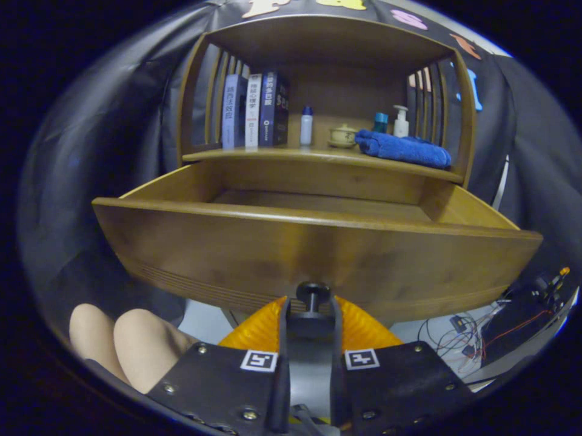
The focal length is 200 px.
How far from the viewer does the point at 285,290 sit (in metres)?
0.15

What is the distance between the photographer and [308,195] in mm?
454

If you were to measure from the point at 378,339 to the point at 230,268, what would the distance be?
12.0 cm

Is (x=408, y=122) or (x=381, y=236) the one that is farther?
(x=408, y=122)

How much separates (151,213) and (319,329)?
16.7cm

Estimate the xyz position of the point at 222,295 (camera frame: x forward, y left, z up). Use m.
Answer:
(0.166, 0.066, -0.082)

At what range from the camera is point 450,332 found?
57.1 cm

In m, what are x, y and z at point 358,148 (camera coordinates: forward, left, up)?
(0.507, -0.185, 0.230)

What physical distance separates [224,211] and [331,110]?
597mm

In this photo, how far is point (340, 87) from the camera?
0.50 meters

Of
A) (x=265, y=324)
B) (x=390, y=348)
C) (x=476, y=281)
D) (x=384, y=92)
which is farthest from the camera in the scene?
(x=384, y=92)

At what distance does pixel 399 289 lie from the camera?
13.3 centimetres

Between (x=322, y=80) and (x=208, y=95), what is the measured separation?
37.5 centimetres

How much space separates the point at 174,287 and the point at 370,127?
0.68m

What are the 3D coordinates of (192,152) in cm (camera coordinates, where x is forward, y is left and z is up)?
(36.2, 21.1, 15.7)

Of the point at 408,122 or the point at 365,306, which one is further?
the point at 408,122

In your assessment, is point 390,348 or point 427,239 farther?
point 427,239

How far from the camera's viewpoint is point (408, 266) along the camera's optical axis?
121 mm

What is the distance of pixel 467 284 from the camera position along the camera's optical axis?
0.12m

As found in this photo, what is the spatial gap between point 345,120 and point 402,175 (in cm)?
30.8

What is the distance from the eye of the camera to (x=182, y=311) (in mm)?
747

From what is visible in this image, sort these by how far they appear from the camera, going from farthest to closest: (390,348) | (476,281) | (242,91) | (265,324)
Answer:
(242,91)
(476,281)
(265,324)
(390,348)

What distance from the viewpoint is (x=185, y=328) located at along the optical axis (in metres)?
0.67
